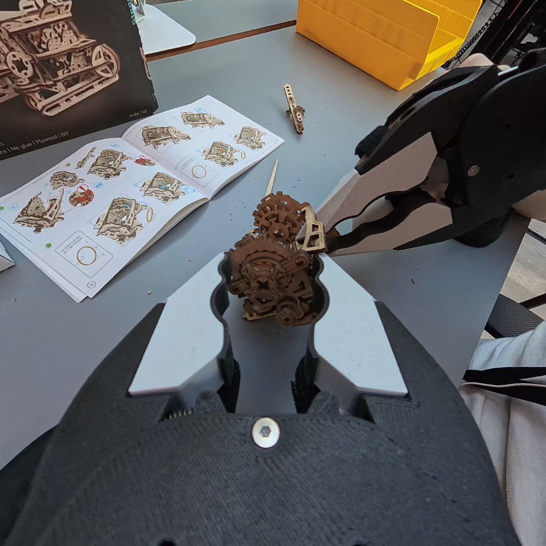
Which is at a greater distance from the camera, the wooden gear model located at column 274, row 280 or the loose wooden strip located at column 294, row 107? The loose wooden strip, by depth.
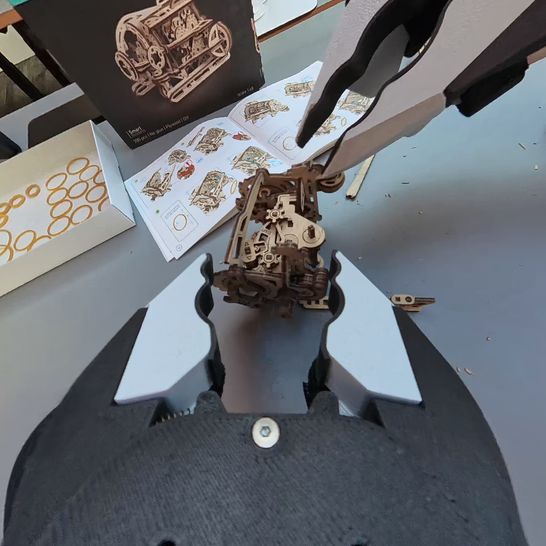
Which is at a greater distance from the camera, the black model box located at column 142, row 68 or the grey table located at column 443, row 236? The black model box, by depth.
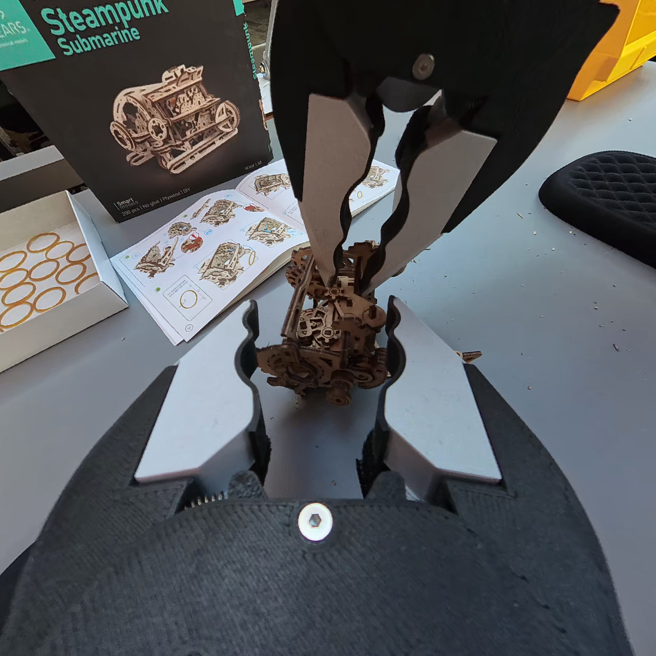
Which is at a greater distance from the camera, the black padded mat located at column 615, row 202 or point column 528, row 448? The black padded mat located at column 615, row 202, by depth.
